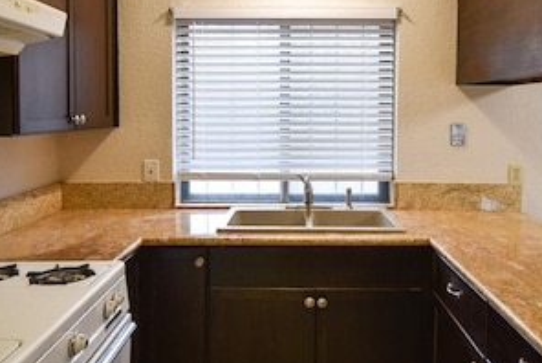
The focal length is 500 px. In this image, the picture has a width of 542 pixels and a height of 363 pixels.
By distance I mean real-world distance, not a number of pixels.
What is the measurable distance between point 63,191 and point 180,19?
1.11 metres

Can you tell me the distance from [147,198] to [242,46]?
0.97 m

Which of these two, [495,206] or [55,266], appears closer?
[55,266]

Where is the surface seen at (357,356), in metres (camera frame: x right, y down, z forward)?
(0.37, 0.73, 2.20)

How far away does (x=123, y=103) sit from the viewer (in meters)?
2.71

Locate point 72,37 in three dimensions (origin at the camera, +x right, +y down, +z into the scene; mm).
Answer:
(-853, -628, 2150)

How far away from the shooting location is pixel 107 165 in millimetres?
2758

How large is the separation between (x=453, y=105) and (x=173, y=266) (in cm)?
165

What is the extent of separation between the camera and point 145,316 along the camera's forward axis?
86.4 inches

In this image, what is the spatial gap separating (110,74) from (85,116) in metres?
0.39

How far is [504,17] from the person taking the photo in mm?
1982

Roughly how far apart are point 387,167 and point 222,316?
119 centimetres

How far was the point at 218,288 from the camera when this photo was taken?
2.19 m

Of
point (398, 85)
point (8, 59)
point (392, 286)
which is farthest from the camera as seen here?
point (398, 85)

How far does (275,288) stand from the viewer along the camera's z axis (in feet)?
7.15

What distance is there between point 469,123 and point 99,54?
1933mm

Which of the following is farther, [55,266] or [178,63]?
[178,63]

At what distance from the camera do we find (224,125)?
2749 millimetres

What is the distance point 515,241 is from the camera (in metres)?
2.07

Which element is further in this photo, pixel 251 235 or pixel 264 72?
pixel 264 72

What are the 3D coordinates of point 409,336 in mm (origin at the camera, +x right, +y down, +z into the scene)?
(584, 638, 2174)

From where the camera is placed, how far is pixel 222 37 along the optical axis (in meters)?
2.67

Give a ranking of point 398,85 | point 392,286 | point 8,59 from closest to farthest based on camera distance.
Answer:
point 8,59 → point 392,286 → point 398,85
